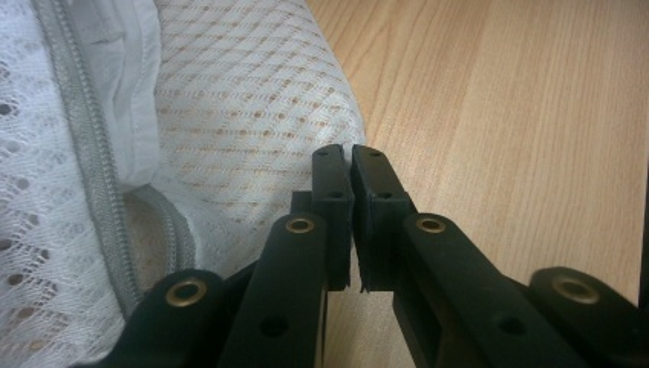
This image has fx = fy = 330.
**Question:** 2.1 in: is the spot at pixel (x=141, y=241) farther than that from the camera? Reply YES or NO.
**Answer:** YES

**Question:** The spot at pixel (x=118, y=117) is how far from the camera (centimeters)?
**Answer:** Approx. 10 cm

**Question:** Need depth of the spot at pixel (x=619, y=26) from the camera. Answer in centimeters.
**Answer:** Approx. 15 cm

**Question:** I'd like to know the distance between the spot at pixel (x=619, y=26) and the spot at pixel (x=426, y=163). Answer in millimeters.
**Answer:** Approx. 125 mm

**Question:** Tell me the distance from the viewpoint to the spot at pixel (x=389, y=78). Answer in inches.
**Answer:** Approx. 5 in

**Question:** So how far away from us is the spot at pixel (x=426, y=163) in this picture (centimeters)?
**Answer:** Approx. 12 cm

